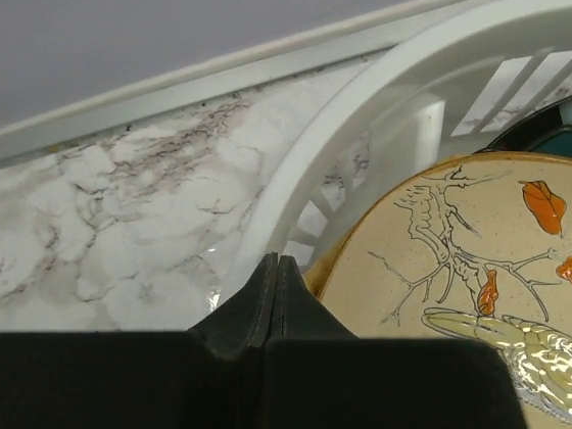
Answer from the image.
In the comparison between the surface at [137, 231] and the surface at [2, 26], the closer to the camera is the surface at [2, 26].
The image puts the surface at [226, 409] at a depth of 6cm.
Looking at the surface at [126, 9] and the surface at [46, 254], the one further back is the surface at [46, 254].
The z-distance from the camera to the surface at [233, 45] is 33cm.
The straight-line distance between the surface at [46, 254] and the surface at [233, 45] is 24cm.
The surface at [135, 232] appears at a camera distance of 34cm.
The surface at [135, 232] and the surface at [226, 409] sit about 31cm from each other.
